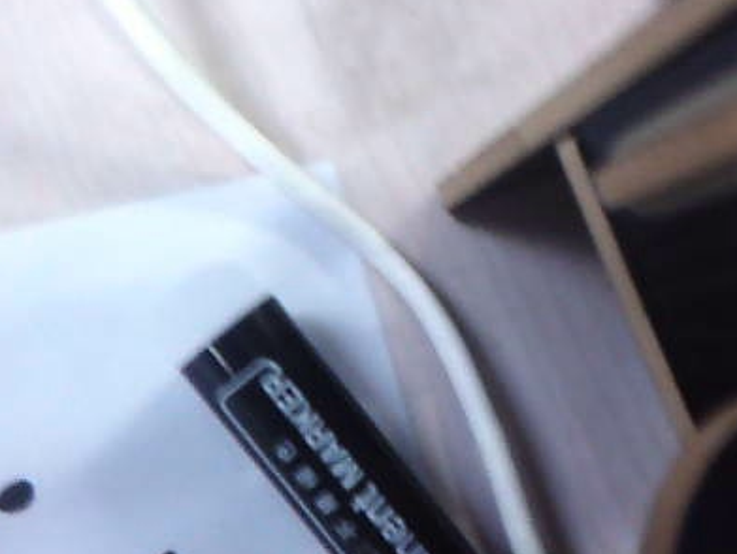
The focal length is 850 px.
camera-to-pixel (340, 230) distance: 144 millimeters
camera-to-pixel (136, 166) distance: 138 millimeters
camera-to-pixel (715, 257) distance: 89 millimeters
